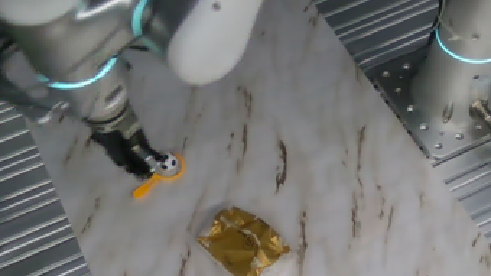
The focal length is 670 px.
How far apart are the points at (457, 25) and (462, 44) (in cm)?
3.5
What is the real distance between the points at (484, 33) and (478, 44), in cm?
2.3
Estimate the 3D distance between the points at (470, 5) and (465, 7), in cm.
1.0
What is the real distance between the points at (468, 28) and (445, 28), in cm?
5.0
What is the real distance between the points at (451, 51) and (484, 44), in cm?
5.8
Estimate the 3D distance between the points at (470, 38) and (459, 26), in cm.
2.5
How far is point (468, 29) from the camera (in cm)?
103.2
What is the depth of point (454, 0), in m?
1.020
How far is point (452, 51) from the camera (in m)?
1.086
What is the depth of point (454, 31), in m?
1.053
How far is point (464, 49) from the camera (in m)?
1.069
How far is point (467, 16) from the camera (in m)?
1.014
